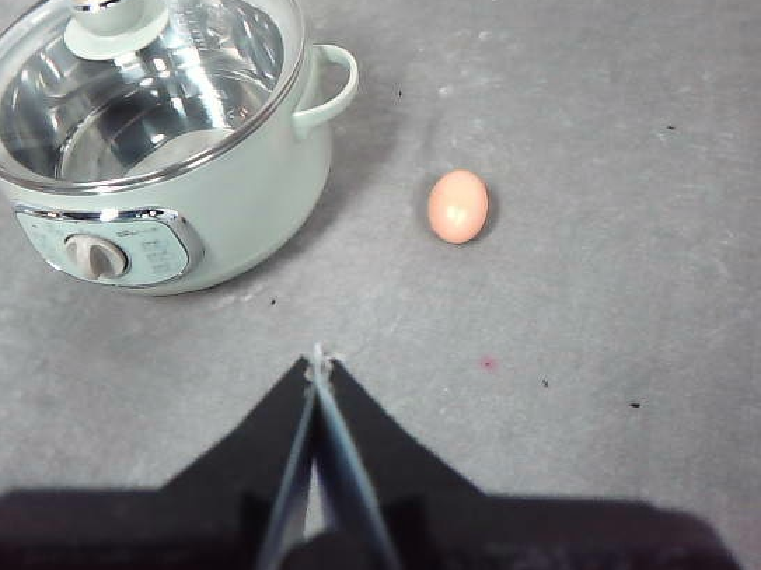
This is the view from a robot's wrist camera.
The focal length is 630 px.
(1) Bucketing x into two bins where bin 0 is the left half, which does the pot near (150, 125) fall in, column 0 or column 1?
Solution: column 0
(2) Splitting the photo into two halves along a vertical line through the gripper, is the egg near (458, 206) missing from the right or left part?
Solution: left
